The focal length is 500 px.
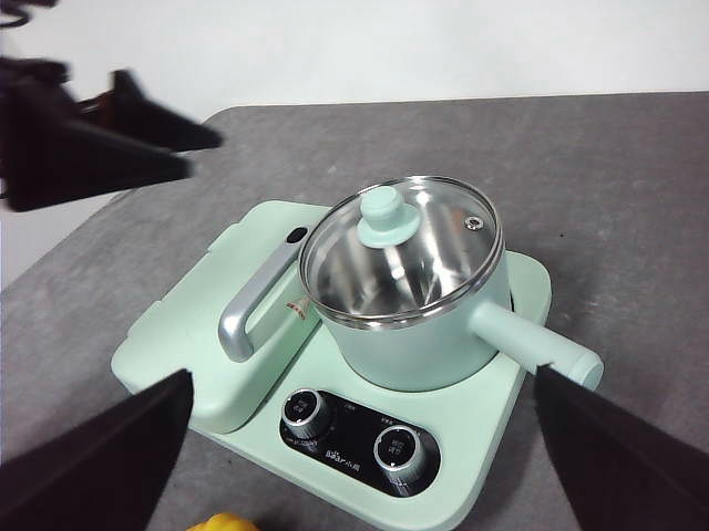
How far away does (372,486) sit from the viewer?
341 mm

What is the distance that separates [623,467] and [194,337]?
0.418m

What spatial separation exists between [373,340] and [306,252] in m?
0.099

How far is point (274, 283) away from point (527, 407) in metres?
0.234

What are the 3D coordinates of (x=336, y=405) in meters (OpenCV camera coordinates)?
(-0.021, 0.112, 0.395)

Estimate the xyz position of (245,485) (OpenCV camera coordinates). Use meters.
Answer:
(-0.102, 0.192, 0.435)

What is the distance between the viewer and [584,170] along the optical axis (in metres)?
0.590

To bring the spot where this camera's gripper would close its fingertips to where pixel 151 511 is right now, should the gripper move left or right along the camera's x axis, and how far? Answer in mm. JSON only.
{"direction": "left", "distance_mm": 45}

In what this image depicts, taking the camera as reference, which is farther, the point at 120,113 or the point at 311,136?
the point at 311,136

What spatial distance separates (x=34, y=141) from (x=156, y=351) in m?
0.261

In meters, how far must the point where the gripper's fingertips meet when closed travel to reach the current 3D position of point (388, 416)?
0.265

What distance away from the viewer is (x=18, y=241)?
2.720ft

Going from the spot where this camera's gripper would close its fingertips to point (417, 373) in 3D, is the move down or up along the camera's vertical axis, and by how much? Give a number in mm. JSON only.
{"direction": "down", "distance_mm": 51}

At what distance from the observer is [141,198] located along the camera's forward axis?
2.939ft

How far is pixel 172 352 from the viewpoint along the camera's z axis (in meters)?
0.449

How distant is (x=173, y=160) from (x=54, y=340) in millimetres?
524

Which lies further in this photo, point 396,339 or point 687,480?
point 396,339

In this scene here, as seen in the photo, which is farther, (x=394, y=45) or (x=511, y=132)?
(x=394, y=45)

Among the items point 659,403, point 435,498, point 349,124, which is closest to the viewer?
point 435,498

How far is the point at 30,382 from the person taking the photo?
0.622 m

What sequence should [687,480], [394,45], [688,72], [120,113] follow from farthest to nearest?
[394,45]
[688,72]
[120,113]
[687,480]

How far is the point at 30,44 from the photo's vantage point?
1.218m

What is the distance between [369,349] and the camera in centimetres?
35.7

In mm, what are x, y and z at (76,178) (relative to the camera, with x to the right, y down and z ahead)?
(-143, -43, 251)

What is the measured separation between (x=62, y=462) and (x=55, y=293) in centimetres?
78.9

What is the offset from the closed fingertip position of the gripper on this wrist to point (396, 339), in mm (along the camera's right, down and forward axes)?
(21, 21, 215)

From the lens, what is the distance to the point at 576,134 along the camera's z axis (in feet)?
2.121
